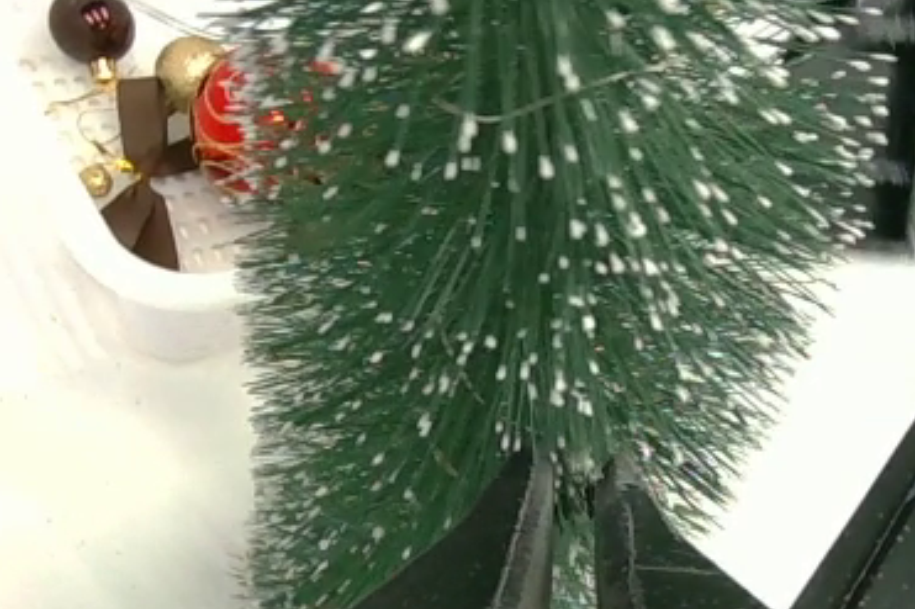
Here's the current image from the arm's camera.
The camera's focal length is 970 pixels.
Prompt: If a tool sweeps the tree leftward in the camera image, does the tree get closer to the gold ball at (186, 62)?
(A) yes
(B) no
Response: (A) yes

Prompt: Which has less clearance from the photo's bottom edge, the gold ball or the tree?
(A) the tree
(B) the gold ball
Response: (A) the tree

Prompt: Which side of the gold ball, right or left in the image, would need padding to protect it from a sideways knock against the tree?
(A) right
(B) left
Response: (A) right

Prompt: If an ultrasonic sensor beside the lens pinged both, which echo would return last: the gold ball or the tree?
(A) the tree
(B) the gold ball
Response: (B) the gold ball

